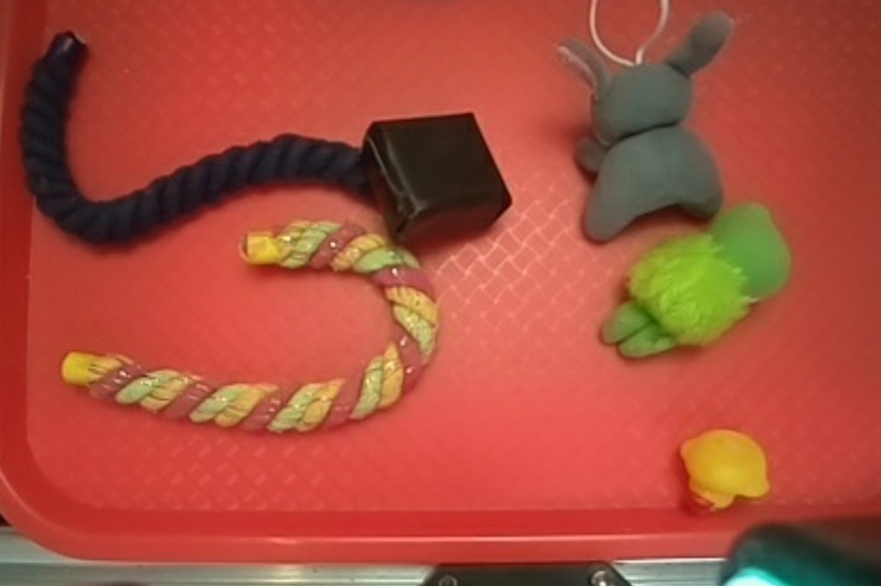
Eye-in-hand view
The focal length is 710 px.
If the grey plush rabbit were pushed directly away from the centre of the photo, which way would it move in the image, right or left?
Right.
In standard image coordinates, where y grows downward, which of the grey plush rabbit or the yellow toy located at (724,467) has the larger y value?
The yellow toy.
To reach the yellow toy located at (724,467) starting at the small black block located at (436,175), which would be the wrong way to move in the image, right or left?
Left.
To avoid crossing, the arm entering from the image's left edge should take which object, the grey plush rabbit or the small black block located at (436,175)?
The small black block.
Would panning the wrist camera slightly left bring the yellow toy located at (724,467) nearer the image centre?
No.
